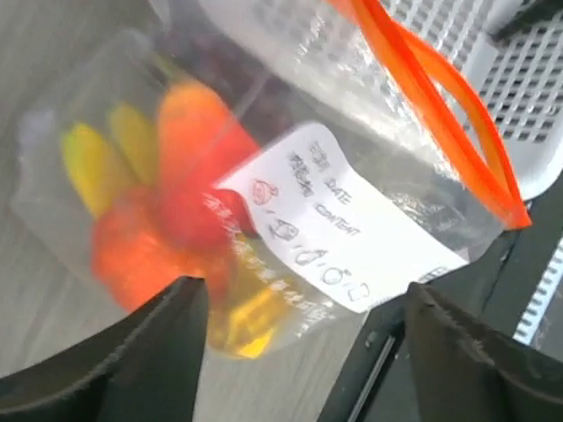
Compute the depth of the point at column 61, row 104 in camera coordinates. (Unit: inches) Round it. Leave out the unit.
14
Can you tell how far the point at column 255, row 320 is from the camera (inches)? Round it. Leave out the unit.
10
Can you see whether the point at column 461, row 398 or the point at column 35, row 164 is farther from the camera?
point at column 35, row 164
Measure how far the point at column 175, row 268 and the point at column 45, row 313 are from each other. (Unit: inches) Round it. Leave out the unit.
6
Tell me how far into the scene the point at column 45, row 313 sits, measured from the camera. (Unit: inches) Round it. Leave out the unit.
15
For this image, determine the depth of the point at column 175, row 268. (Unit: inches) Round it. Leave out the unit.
11
